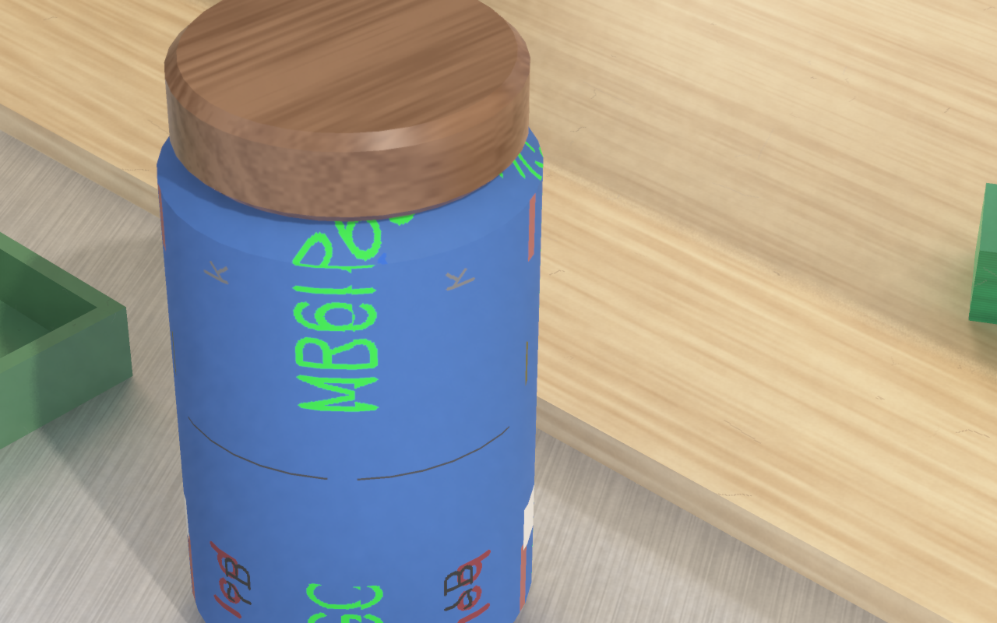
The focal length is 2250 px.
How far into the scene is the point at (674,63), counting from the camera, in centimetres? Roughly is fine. 56 centimetres
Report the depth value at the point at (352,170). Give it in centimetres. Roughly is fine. 33 centimetres
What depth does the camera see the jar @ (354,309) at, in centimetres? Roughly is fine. 34 centimetres
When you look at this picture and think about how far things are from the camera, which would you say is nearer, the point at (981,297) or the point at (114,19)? The point at (981,297)
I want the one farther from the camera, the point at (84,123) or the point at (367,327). The point at (84,123)
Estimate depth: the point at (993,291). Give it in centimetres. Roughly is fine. 46 centimetres
